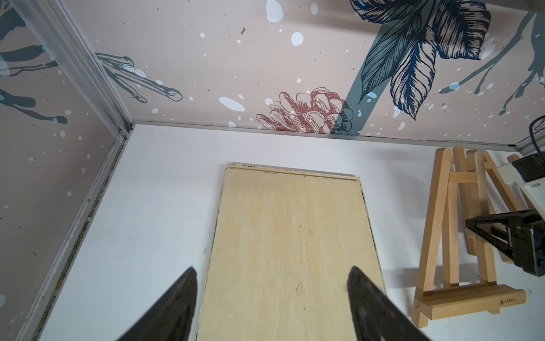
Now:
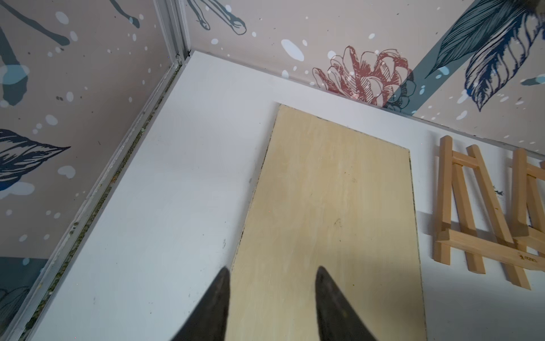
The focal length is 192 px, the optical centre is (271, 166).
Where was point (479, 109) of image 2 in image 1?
[414, 118]
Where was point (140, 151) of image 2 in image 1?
[82, 250]
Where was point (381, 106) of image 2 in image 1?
[329, 133]
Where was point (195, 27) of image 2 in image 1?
[132, 103]
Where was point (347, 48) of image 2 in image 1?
[281, 93]
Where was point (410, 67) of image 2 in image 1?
[342, 98]
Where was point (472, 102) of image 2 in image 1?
[406, 114]
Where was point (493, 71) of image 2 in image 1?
[412, 88]
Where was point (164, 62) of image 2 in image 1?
[106, 142]
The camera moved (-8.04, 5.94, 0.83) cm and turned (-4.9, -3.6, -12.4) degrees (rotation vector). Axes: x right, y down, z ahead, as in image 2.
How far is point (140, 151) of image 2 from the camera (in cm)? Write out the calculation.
In image 1: (82, 250)
Lens distortion: small
Corrected for the turn = (82, 250) rotated by (4.9, 3.6, 12.4) degrees = (98, 190)
Shift in x = 98 - 140 = -42 px
Pixels from centre = 98 - 271 = -173 px
Depth = (focal length * move right - pixels from centre * move ahead) / shift = (192 * (-8.04) - (-173) * 0.83) / (-42) = (-1543.68 - (-143.59)) / (-42) = -1400.09 / (-42) = 33.3 cm
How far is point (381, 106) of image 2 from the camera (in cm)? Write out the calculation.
In image 1: (329, 133)
Lens distortion: small
Corrected for the turn = (329, 133) rotated by (4.9, 3.6, 12.4) degrees = (351, 130)
Shift in x = 351 - 381 = -30 px
Pixels from centre = 351 - 271 = 80 px
Depth = (focal length * move right - pixels from centre * move ahead) / shift = (192 * (-8.04) - 80 * 0.83) / (-30) = (-1543.68 - 66.4) / (-30) = -1610.08 / (-30) = 53.7 cm
